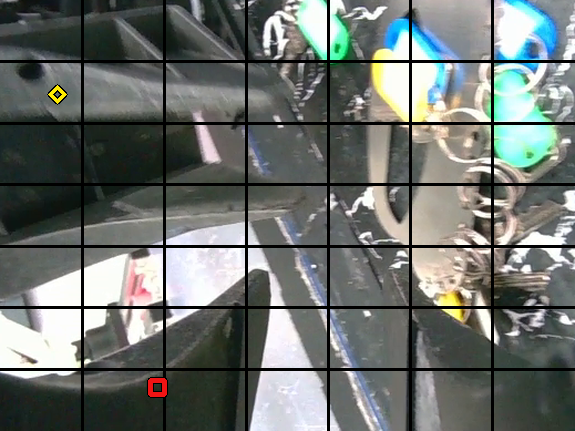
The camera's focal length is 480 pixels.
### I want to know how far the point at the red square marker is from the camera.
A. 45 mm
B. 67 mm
B. 67 mm

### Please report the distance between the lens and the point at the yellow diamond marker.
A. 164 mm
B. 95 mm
A. 164 mm

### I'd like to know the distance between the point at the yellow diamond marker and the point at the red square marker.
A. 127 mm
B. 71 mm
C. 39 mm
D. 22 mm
A. 127 mm

